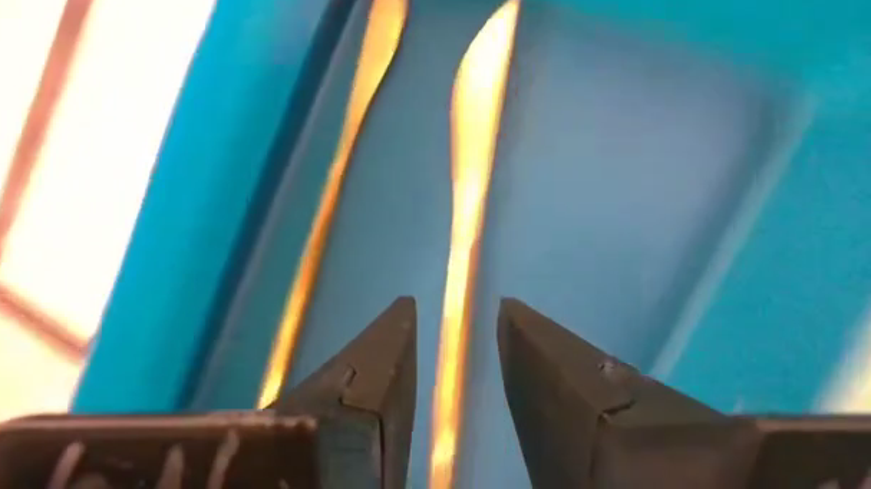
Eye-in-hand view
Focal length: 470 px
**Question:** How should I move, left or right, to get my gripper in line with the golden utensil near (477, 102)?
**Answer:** right

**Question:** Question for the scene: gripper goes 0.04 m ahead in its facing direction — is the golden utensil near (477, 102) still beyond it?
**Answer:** yes

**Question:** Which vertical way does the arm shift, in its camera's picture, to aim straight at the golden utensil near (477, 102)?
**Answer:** up

